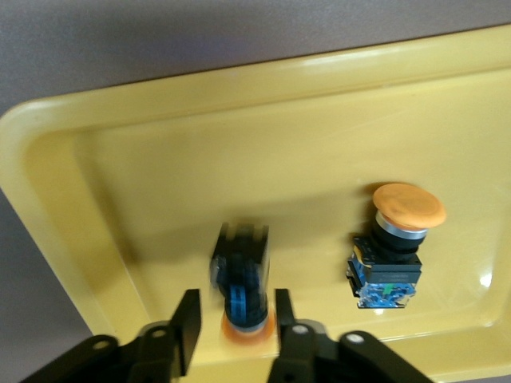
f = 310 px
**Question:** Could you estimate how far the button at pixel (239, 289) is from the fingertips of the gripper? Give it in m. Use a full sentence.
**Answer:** The separation between the fingertips and the button at pixel (239, 289) measures 0.010 m.

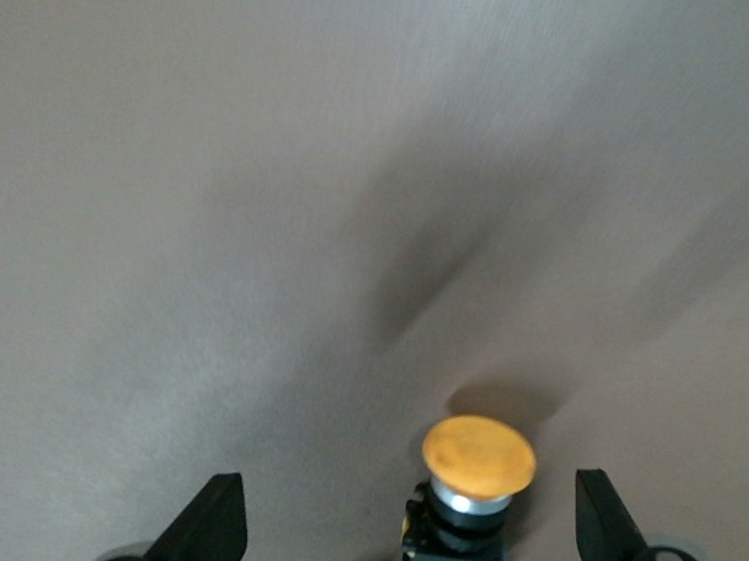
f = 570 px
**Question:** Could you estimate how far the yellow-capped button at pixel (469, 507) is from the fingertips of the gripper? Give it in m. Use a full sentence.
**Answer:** The separation between the fingertips and the yellow-capped button at pixel (469, 507) measures 0.037 m.

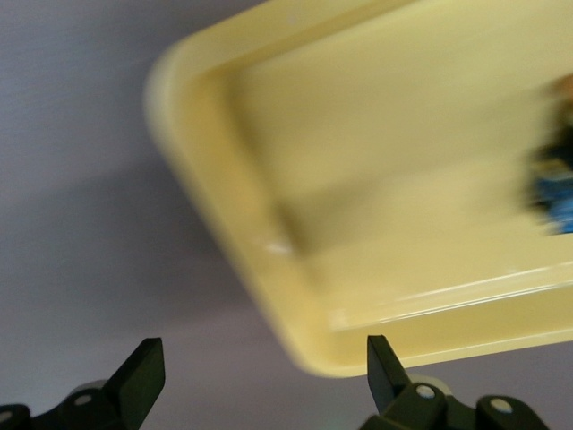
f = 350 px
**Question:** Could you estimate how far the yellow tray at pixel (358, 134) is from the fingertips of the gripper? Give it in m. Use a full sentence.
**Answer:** The separation between the fingertips and the yellow tray at pixel (358, 134) measures 0.119 m.

